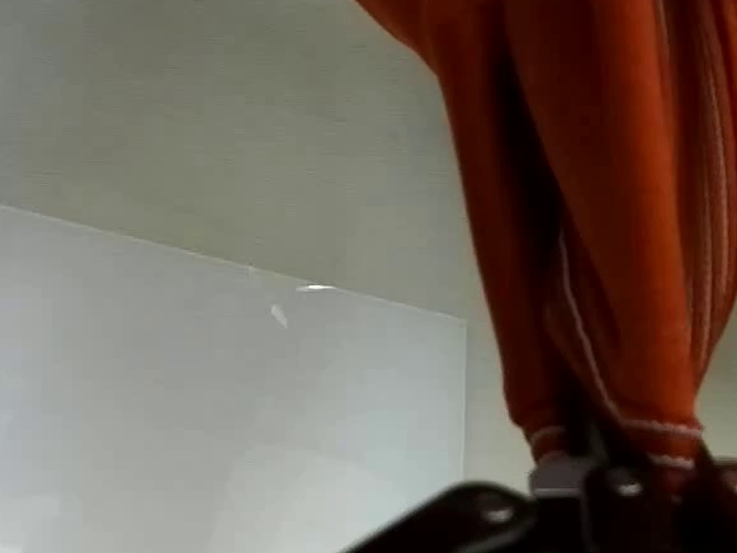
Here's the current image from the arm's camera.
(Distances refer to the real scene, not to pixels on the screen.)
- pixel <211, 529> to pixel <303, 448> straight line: 0.14 m
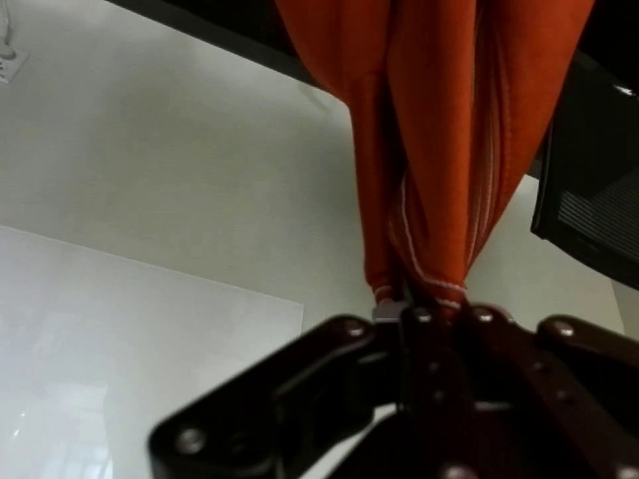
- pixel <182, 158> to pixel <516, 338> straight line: 1.19 m
